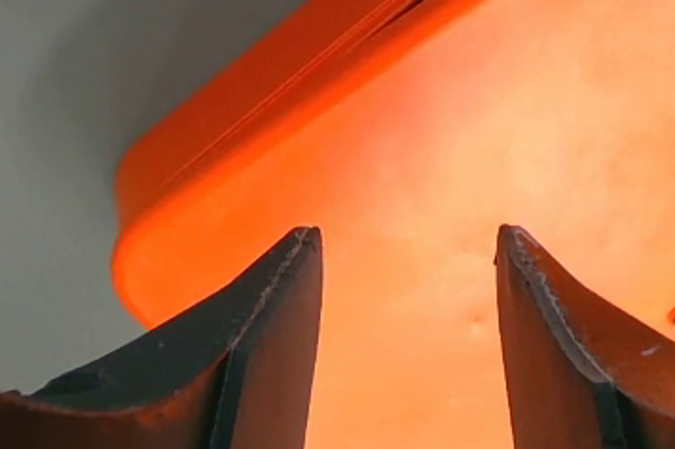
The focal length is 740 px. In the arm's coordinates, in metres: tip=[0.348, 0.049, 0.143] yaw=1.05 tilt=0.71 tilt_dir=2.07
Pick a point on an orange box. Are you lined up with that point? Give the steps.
Orange box: pixel (533, 61)
Going straight down, the gripper lands at: (333, 177)
Error right in the image ≈ 0.050 m
Error up in the image ≈ 0.029 m
Image right, in the arm's axes = (cos(yaw), sin(yaw)) = (cos(1.05), sin(1.05)) = (0.498, 0.867)
Image up, in the arm's axes = (-sin(yaw), cos(yaw)) = (-0.867, 0.498)
Move = error right · image right + error up · image up = 0.050 · (0.498, 0.867) + 0.029 · (-0.867, 0.498) = (0.000, 0.058) m
Target = tip + move = (0.348, 0.049) + (0.000, 0.058) = (0.348, 0.107) m
Length of the move = √(0.000² + 0.058²) = 0.058 m
Lined up (within 0.02 m)? 0.058 ≥ 0.02, so no
